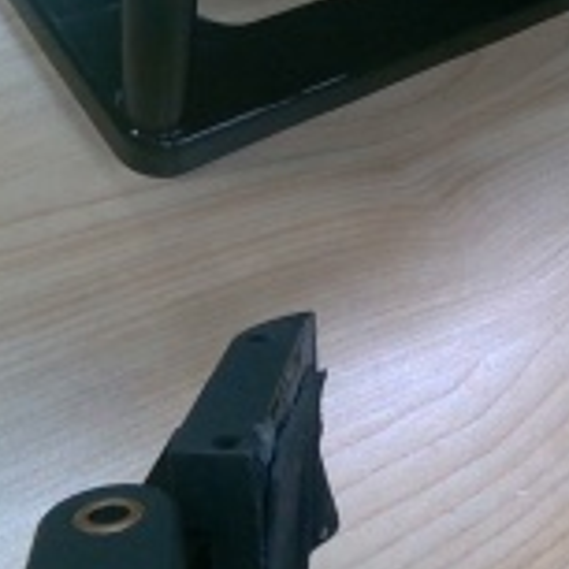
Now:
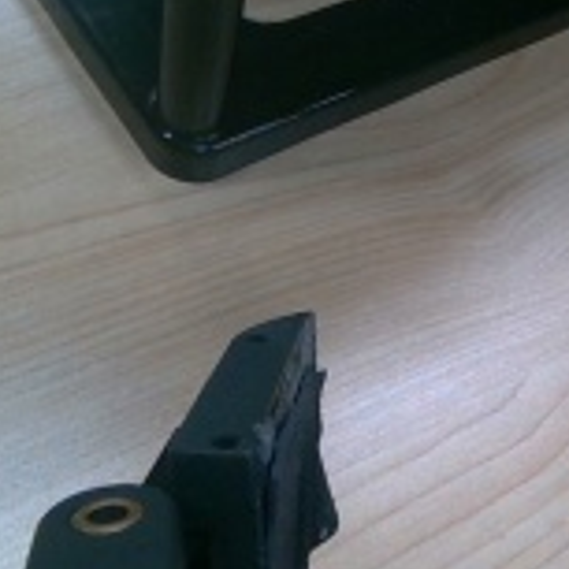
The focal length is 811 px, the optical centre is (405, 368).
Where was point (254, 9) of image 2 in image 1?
[219, 13]
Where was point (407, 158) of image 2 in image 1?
[367, 152]
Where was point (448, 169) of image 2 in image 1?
[407, 163]
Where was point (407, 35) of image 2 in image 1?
[367, 35]
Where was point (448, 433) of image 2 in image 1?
[402, 412]
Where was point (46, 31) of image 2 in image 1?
[20, 36]
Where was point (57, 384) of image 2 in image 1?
[27, 366]
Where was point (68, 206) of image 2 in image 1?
[40, 200]
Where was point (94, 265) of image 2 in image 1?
[64, 255]
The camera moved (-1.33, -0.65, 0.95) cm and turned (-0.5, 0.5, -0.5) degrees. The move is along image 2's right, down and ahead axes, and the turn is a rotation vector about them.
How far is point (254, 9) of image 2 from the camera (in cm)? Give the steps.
In image 1: (219, 13)
Lens distortion: small
Without the rotation = (219, 13) rotated by (0.5, -0.5, 0.5) degrees = (214, 2)
Disparity in x = 214 - 254 = -40 px
Pixels from centre = 214 - 405 = -191 px
Depth = (focal length * move right - pixels from centre * move ahead) / disparity = (811 * (-1.33) - (-191) * 0.95) / (-40) = (-1078.63 - (-181.45)) / (-40) = -897.18 / (-40) = 22.4 cm
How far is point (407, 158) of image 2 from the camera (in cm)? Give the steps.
In image 1: (367, 152)
Lens distortion: small
Without the rotation = (367, 152) rotated by (0.5, -0.5, 0.5) degrees = (362, 144)
Disparity in x = 362 - 407 = -45 px
Pixels from centre = 362 - 405 = -43 px
Depth = (focal length * move right - pixels from centre * move ahead) / disparity = (811 * (-1.33) - (-43) * 0.95) / (-45) = (-1078.63 - (-40.85)) / (-45) = -1037.78 / (-45) = 23.1 cm
